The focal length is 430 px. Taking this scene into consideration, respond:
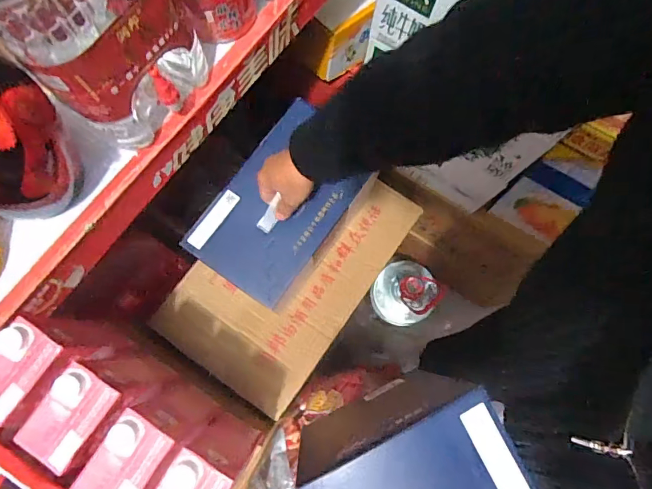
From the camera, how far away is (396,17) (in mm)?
522

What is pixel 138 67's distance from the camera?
1.331ft

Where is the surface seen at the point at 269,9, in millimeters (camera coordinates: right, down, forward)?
(-73, -303, 558)

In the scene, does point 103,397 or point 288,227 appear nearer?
point 103,397

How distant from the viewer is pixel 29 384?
1.419 feet

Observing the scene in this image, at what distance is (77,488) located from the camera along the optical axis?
1.347ft

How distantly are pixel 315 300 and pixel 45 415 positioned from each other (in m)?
0.46

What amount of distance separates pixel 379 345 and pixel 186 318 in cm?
61.0

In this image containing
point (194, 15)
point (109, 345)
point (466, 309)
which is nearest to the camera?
point (194, 15)

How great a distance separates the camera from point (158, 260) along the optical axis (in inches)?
36.05

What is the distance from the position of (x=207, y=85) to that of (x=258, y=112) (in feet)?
1.59

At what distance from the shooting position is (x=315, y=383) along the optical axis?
0.74 m

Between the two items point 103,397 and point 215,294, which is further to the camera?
point 215,294

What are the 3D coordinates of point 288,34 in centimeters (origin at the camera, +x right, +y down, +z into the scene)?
(-5.1, -28.9, 59.5)

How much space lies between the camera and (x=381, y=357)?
90.0cm

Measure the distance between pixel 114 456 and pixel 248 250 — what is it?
0.927ft

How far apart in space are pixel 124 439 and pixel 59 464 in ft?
0.21

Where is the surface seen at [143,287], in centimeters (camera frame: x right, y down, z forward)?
(-37.7, 9.0, 89.7)

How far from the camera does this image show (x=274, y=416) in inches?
28.54

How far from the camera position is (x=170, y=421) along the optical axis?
45.9 centimetres

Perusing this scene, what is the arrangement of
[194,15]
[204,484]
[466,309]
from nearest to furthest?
[204,484], [194,15], [466,309]

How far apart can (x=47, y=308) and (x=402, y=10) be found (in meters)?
0.54

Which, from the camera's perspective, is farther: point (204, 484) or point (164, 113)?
point (164, 113)
